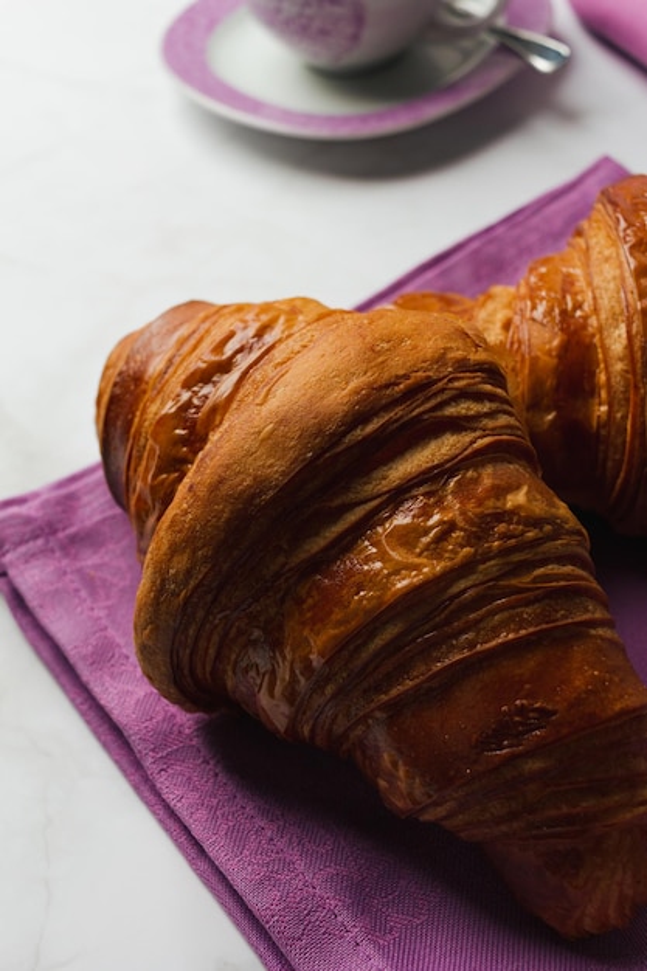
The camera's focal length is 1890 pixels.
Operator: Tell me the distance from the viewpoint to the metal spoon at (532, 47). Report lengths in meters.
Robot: 0.833
